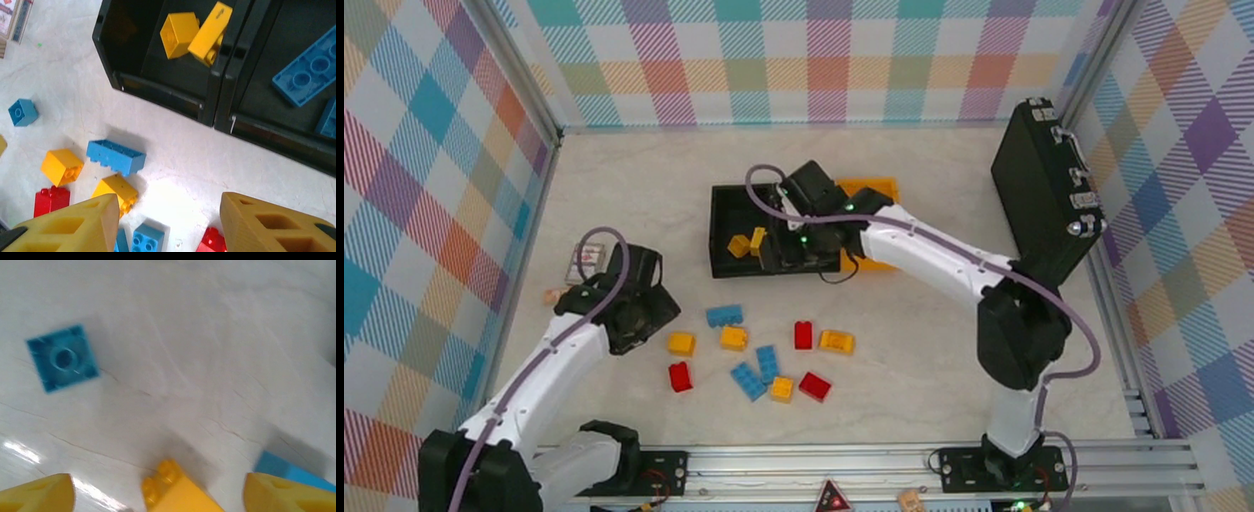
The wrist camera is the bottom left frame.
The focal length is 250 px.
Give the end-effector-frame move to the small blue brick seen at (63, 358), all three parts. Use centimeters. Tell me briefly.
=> 5.3 centimeters left, 2.8 centimeters up and 6.7 centimeters forward.
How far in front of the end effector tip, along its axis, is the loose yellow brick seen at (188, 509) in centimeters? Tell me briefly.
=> Approx. 3.4 centimeters.
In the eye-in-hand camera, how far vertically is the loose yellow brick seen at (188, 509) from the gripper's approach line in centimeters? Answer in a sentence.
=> Shift 5.4 centimeters down to line up.
